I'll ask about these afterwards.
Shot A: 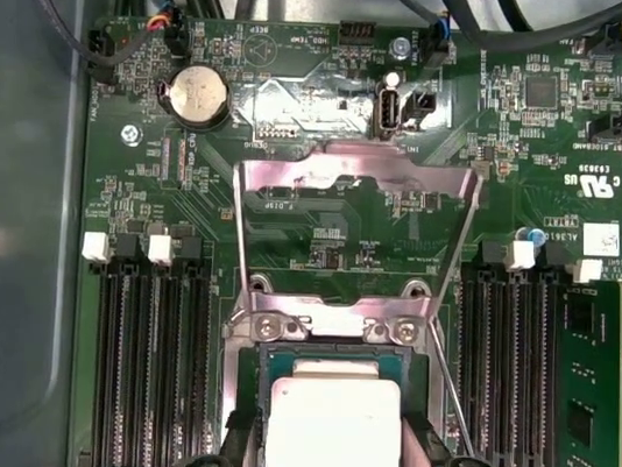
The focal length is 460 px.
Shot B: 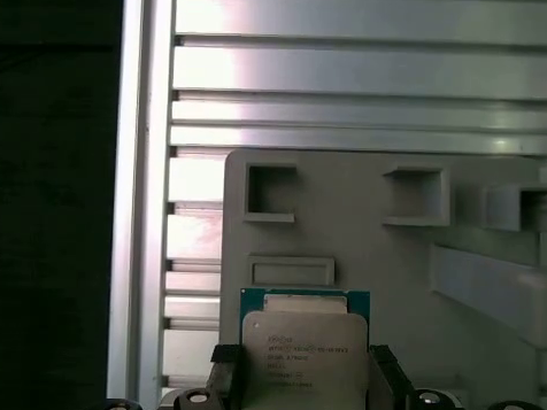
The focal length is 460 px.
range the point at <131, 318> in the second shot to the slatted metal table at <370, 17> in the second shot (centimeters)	27.1
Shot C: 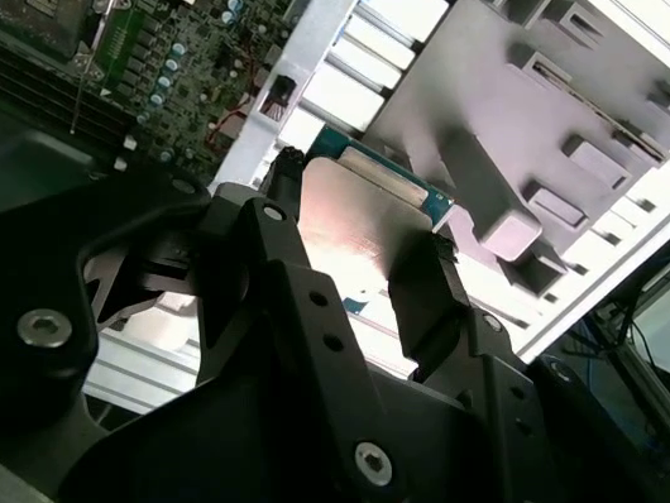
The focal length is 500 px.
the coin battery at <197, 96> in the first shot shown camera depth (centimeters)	15.8
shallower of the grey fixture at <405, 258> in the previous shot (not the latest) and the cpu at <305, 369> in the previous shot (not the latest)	cpu
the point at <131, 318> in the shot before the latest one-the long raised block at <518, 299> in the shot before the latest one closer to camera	long raised block at <518, 299> in the shot before the latest one
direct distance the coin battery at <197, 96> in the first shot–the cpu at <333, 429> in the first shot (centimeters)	11.9
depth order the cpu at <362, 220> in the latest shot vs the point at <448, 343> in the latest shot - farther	cpu at <362, 220> in the latest shot
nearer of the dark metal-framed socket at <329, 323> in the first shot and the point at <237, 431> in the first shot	point at <237, 431> in the first shot
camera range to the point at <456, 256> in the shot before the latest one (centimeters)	27.2
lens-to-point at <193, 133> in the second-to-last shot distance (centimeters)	32.1
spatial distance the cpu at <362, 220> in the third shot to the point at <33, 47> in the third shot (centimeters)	32.3
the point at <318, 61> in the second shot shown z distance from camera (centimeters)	32.0
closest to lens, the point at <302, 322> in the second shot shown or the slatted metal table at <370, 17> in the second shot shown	point at <302, 322> in the second shot shown
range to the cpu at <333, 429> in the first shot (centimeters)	14.6
